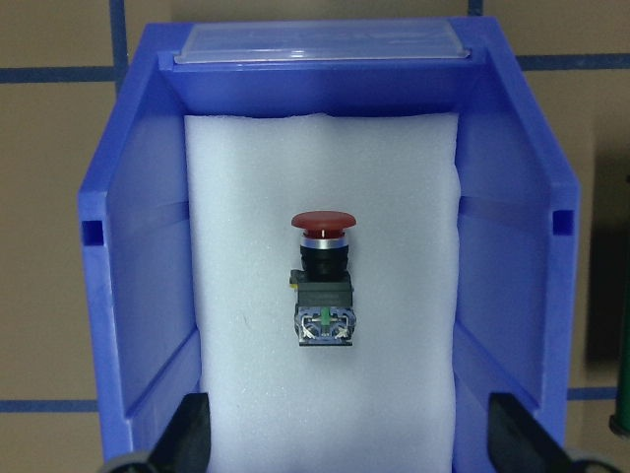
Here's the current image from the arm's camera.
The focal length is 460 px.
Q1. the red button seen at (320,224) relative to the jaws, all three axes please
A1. left by 12 mm; up by 54 mm; forward by 106 mm

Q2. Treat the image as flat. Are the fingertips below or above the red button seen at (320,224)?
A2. below

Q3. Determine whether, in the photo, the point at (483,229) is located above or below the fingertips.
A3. above

